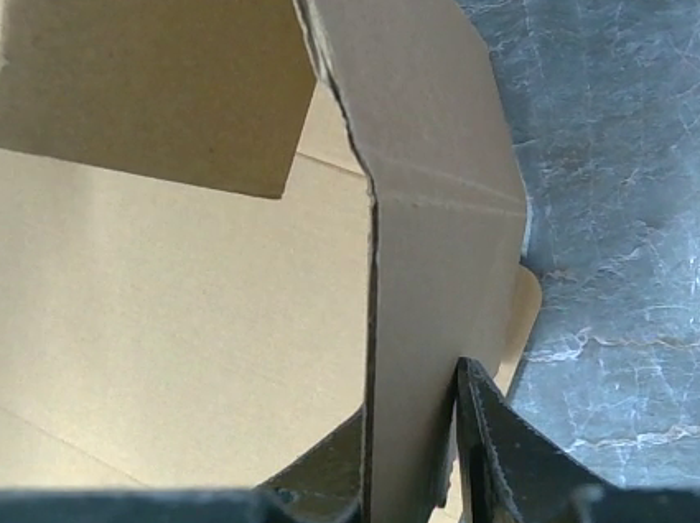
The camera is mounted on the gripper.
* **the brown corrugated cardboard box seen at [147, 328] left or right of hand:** left
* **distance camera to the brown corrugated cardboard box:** 30.7 centimetres
